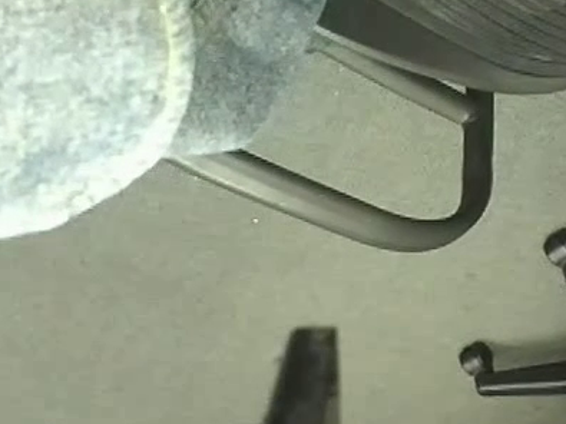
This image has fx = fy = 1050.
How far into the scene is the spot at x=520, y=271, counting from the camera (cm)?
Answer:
188.8 cm
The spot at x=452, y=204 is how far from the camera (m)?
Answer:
1.764 m
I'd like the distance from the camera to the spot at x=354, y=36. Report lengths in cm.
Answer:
79.3 cm
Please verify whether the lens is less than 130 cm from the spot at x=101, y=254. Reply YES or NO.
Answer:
NO
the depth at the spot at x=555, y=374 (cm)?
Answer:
199.1 cm
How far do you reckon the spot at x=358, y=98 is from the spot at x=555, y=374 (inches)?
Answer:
29.5 in
